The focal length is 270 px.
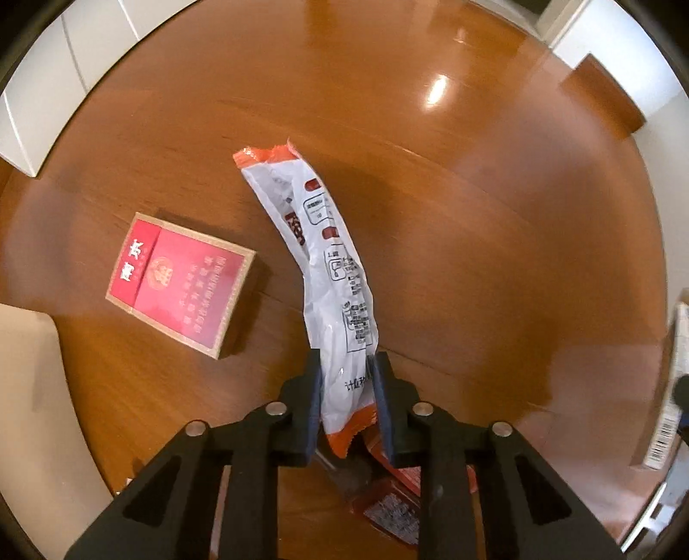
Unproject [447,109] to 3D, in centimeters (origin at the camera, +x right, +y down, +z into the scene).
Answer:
(11.3, -19.6, 22.1)

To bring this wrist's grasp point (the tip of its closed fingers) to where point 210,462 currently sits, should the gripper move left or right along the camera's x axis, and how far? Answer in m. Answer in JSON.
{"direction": "left", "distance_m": 0.040}

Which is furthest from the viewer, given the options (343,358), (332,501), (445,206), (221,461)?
(445,206)

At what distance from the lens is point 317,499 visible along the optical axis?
0.519 feet

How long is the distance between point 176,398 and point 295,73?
12.83 inches

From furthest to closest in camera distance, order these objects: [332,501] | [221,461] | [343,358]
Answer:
[332,501]
[343,358]
[221,461]

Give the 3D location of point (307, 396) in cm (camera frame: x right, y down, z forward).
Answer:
(-1.2, 3.7, 8.9)

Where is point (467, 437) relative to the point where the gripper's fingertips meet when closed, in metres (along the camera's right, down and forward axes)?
(0.041, 0.012, -0.061)

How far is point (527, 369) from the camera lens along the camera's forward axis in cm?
18.8

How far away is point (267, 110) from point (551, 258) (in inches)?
12.36

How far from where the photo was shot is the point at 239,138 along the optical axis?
19.3 centimetres

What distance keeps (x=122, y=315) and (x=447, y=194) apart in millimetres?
290

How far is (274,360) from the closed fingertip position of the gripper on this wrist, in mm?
64

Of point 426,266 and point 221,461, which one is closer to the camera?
point 221,461

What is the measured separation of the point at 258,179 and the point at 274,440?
12.3 centimetres

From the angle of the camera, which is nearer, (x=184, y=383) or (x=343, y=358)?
(x=343, y=358)

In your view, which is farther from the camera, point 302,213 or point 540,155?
point 540,155

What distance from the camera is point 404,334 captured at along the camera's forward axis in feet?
0.597

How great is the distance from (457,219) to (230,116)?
0.742ft

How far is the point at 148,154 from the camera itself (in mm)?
185

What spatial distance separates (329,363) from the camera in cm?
11.2

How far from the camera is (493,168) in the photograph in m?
0.215

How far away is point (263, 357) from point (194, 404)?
0.067 m

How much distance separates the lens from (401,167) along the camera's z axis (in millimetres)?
201

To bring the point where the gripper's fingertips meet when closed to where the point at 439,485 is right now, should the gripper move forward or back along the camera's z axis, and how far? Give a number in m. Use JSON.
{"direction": "back", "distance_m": 0.082}

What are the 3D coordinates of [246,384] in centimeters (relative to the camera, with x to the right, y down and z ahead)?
(-6.6, 6.4, 16.9)

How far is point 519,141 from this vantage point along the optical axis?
22.9 centimetres
